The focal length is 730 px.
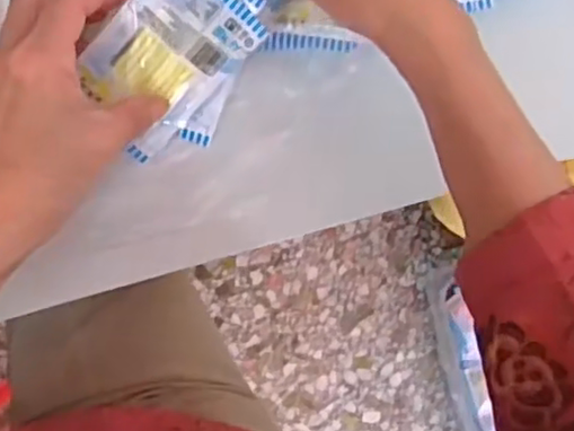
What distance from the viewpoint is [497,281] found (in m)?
0.358

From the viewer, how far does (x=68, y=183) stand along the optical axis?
0.341 meters

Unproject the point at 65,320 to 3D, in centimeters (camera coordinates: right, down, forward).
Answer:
(-16.3, 7.8, 53.0)

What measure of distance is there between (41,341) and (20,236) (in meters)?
0.234

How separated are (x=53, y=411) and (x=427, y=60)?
0.355 m

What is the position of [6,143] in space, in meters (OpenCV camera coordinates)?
(-0.128, -0.032, 0.328)

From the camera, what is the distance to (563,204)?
0.336 metres

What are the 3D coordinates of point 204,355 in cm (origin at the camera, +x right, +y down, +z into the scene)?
(-6.0, 10.1, 52.2)

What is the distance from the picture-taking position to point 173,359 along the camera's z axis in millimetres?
515

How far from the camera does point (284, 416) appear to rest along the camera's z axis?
1111 mm

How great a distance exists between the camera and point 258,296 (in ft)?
3.658

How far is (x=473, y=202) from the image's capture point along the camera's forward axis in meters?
0.356

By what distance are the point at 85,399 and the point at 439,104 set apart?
323 mm

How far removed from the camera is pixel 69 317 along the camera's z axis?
0.529 meters

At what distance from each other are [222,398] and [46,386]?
0.416 ft

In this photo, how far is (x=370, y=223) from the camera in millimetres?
1165

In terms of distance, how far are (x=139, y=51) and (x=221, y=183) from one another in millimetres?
87
